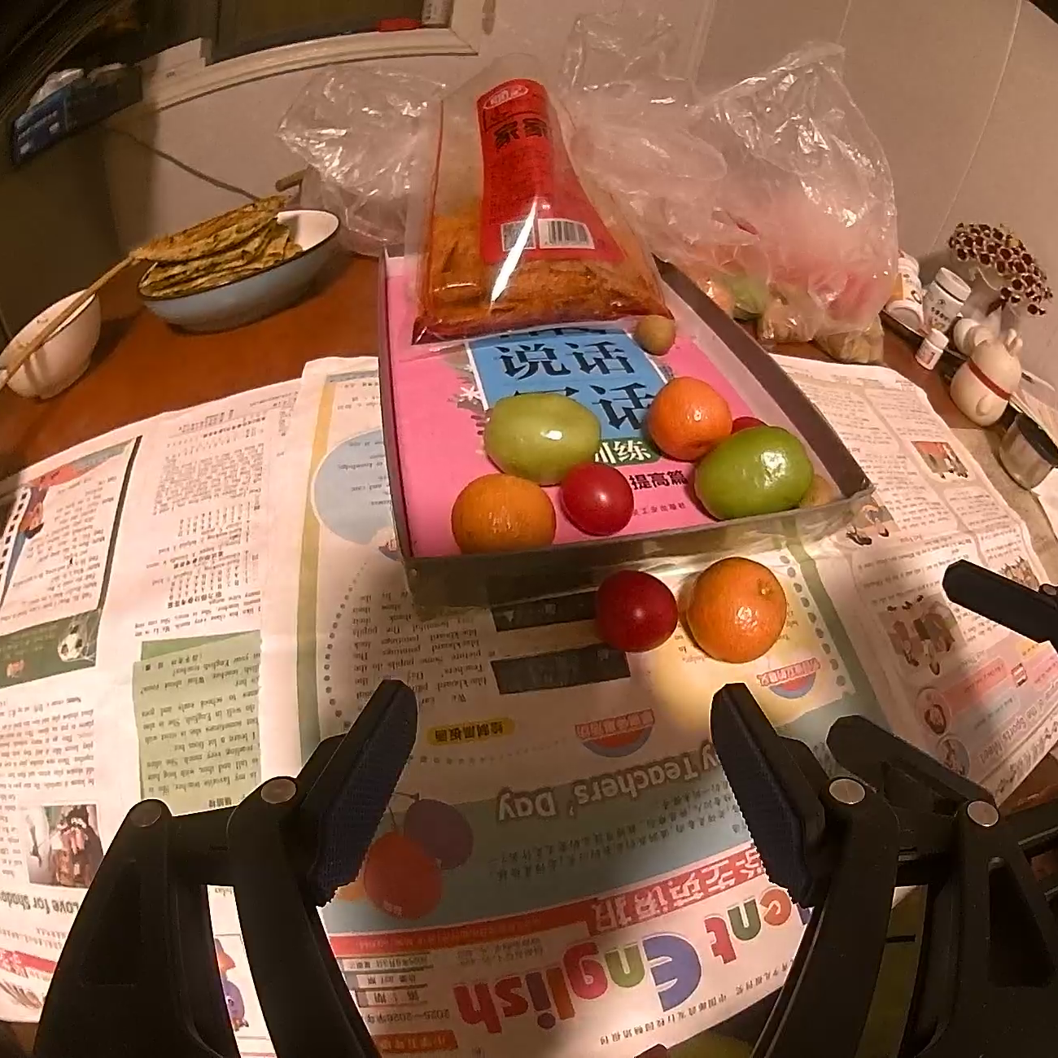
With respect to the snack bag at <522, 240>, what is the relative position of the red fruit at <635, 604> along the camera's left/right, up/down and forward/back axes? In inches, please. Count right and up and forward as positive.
+2.1, -8.3, -3.4
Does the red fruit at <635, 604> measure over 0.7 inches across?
yes
